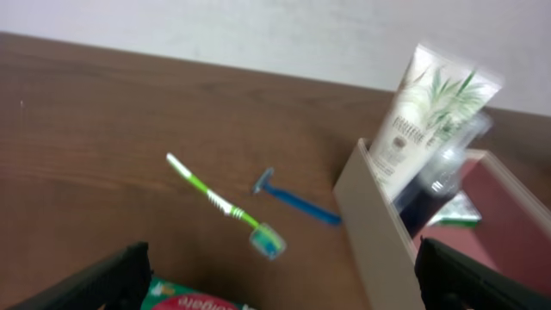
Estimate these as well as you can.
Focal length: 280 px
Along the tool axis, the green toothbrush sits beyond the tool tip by 15 centimeters.
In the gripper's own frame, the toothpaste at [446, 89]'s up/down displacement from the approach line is 2 centimeters up.
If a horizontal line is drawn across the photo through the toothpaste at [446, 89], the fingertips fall below it.
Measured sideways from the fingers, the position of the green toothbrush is 1 centimeter left.
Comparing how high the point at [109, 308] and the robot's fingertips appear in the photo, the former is lower.
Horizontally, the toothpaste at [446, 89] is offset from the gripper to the right.
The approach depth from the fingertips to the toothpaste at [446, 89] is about 17 centimeters.
